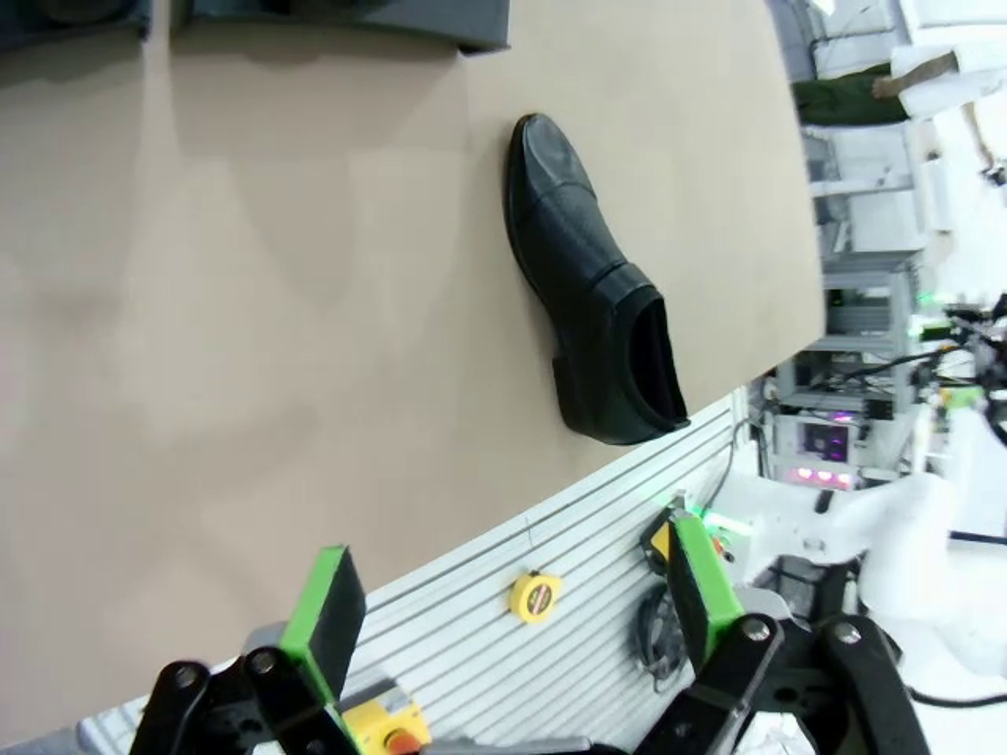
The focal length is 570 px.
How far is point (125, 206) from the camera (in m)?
0.262
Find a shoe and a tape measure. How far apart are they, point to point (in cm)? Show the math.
Shoe: pixel (614, 365), depth ≈ 41.2 cm
Tape measure: pixel (537, 590), depth ≈ 65.7 cm
Gap in the image plane ≈ 26.2 cm
Depth gap = 65.7 − 41.2 = 24.5 cm
Distance = √(gap in the image plane² + depth gap²) = √(26.2² + 24.5²) = 35.9 cm
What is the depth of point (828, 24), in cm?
288.3
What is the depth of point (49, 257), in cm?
23.6
